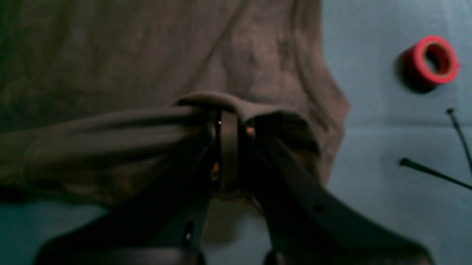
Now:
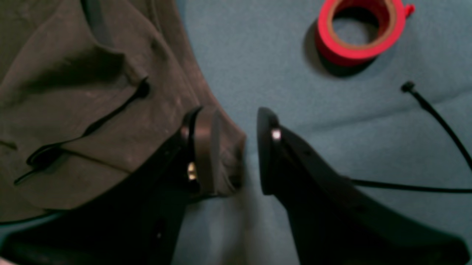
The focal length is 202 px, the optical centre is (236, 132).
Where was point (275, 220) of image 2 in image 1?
[343, 174]
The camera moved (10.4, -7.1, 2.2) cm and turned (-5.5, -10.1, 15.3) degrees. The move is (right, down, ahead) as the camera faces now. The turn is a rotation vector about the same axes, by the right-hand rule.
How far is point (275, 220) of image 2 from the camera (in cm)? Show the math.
Match in image 1: (343, 174)
Lens distortion: small
With the camera's turn undone = (343, 174) rotated by (5.5, 10.1, -15.3) degrees = (398, 120)
Parallax in x = 398 - 275 = 123 px
Pixels from centre = 398 - 236 = 162 px
Depth = (focal length * move right - pixels from centre * move ahead) / parallax = (202 * 10.4 - 162 * 2.2) / 123 = (2100.8 - 356.4) / 123 = 1744.4 / 123 = 14.2 cm
